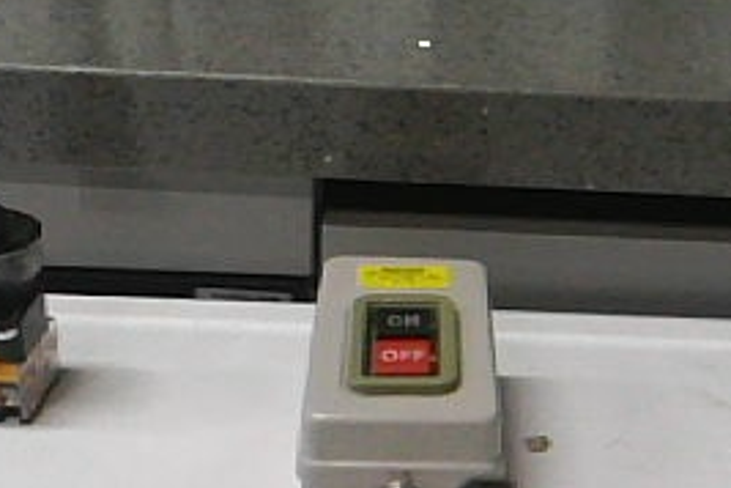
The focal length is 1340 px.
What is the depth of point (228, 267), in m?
0.546
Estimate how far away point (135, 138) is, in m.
0.506
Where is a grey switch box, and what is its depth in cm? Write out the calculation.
Position in the image: (403, 376)
Edge pixels: (305, 405), (496, 405)
Apparent size = 496 - 305 = 191 px
Real size ~ 5.5 cm
Distance from the camera = focal length * real size / apparent size = 1340 * 5.5 / 191 = 38.6 cm
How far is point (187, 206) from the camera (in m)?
0.532
